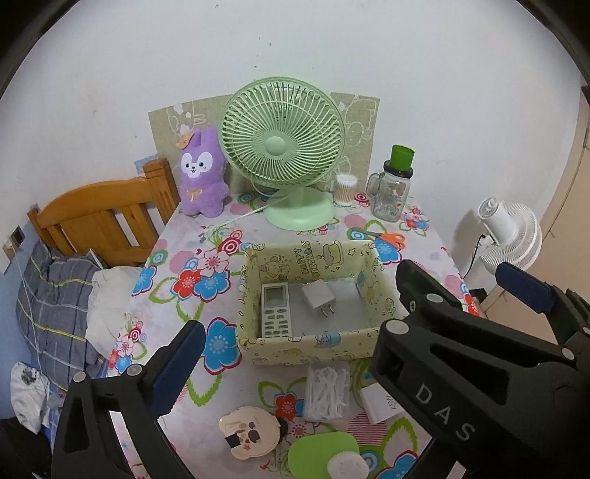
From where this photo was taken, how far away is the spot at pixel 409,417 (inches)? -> Around 9.3 inches
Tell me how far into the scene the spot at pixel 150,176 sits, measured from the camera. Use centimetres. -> Around 50.6 centimetres
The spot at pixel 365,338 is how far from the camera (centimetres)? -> Around 23.8 centimetres
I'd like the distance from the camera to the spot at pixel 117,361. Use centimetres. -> Around 27.4 centimetres
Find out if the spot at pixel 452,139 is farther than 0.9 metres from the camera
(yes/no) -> No
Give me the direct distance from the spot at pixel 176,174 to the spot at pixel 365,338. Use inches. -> Around 24.8 inches
